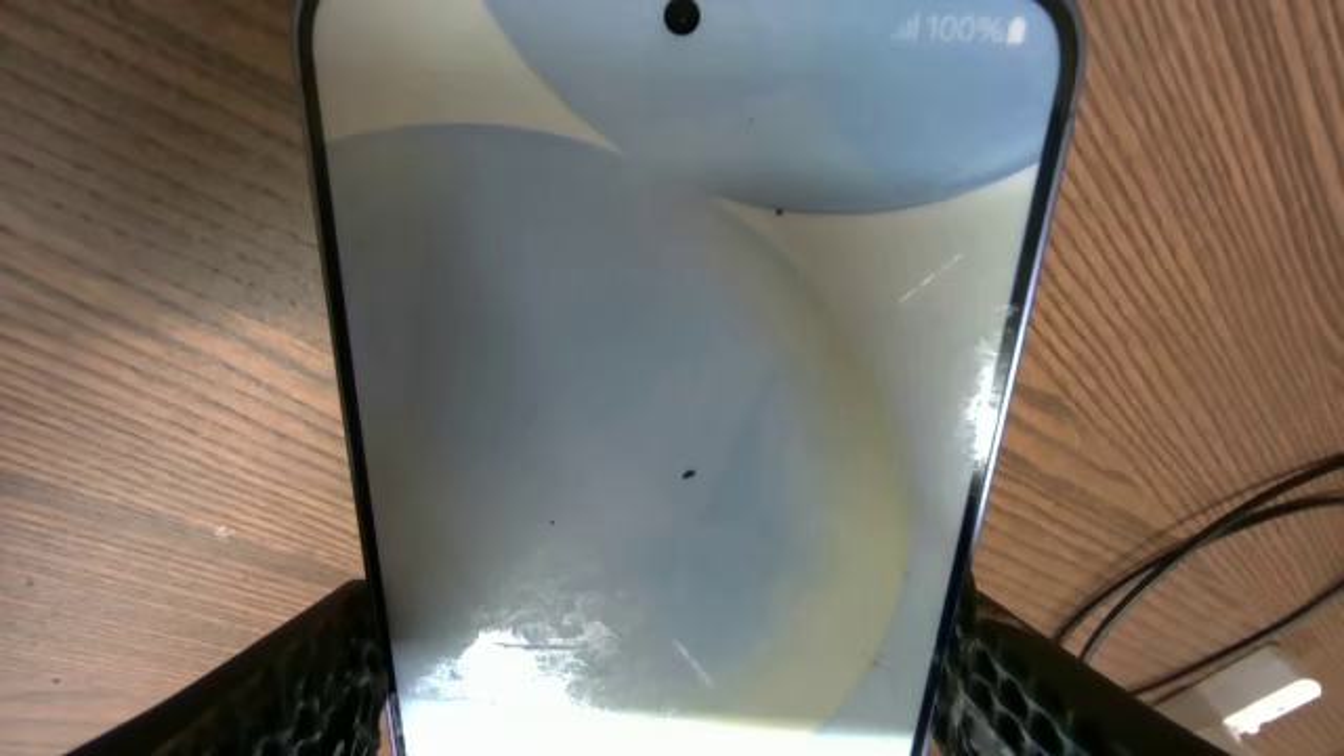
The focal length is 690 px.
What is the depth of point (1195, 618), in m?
0.388
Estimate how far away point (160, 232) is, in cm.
14.1
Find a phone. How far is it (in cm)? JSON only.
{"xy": [683, 208], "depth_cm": 6.6}
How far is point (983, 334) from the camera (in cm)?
7.0
